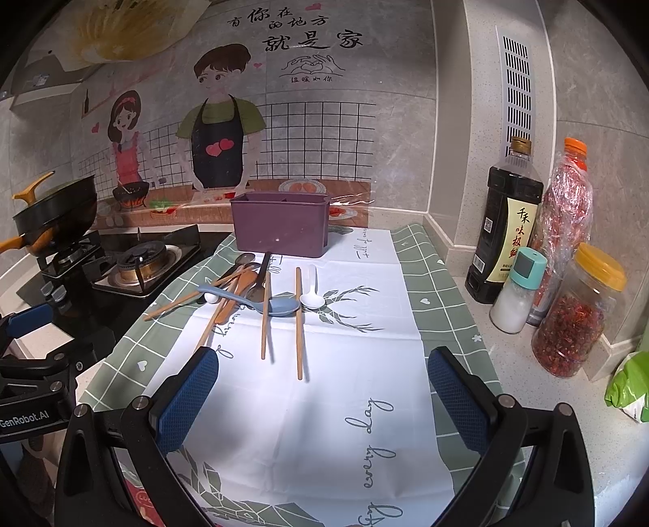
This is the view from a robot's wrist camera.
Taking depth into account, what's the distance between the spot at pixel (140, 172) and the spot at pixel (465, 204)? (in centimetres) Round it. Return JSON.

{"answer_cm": 89}

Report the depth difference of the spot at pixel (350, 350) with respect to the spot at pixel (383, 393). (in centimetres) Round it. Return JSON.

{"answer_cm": 5}

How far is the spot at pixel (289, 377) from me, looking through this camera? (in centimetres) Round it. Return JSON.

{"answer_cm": 24}

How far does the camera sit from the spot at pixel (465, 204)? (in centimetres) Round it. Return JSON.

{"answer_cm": 37}

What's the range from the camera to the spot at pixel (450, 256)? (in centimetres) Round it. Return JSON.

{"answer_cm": 40}

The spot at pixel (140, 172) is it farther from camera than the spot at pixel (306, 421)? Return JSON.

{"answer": true}

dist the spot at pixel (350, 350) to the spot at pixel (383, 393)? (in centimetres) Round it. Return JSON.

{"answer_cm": 7}

